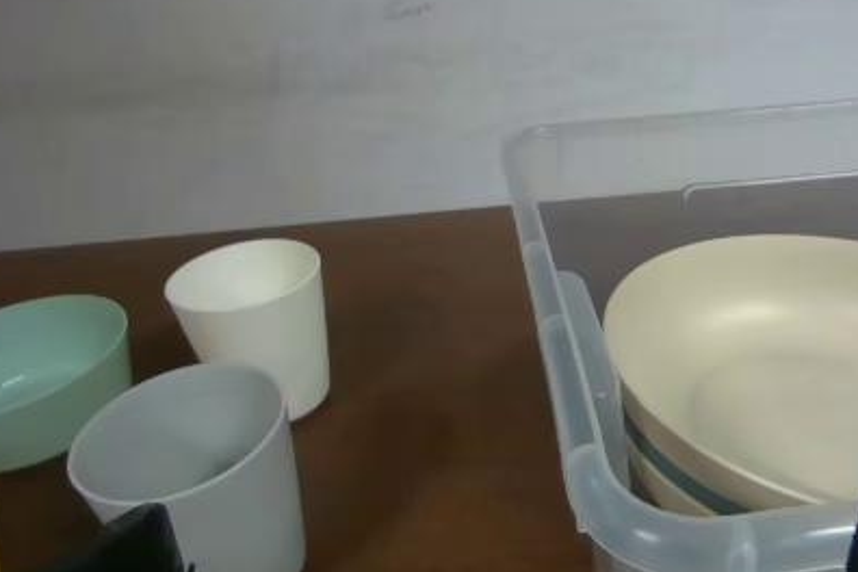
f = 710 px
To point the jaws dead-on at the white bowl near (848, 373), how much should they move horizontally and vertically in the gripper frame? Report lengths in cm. It's 16.1 cm to the right and 11.9 cm down.
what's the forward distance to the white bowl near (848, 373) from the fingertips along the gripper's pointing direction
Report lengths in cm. Something like 22.5 cm.
